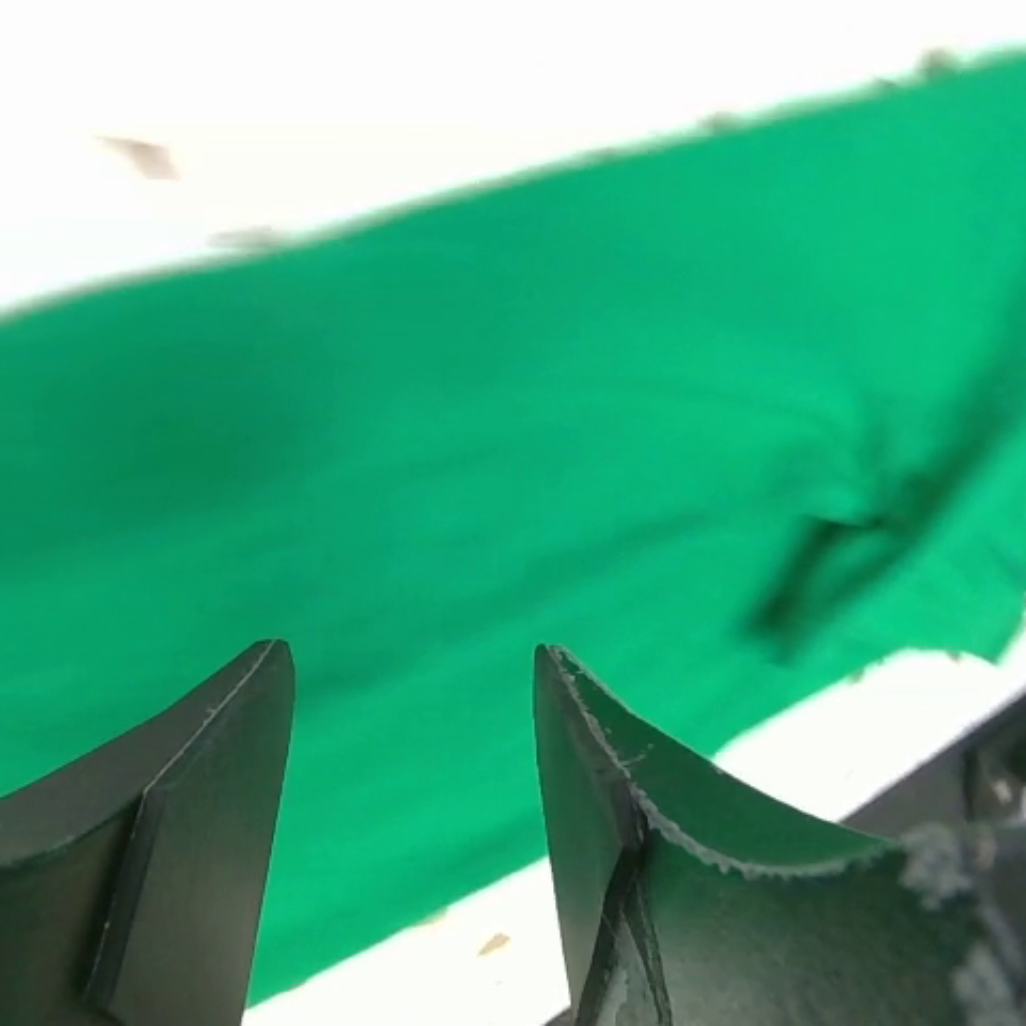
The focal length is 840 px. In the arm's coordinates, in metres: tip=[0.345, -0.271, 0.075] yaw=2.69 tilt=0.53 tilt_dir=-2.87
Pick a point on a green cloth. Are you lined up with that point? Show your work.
Green cloth: at (744, 415)
Spot straight below the gripper: (313, 509)
Gap right in the image: about 0.129 m
Gap up in the image: about 0.005 m
Image right, in the arm's axes = (cos(yaw), sin(yaw)) = (cos(2.69), sin(2.69)) = (-0.900, 0.436)
Image up, in the arm's axes = (-sin(yaw), cos(yaw)) = (-0.436, -0.900)
Move = gap right * image right + gap up * image up = 0.129 * (-0.900, 0.436) + 0.005 * (-0.436, -0.900) = (-0.118, 0.052) m
Target = tip + move = (0.345, -0.271) + (-0.118, 0.052) = (0.227, -0.219) m
Distance to move = sqrt((-0.118)^2 + 0.052^2) = 0.129 m
Lined up (within 0.02 m)? 0.129 >= 0.02, so no
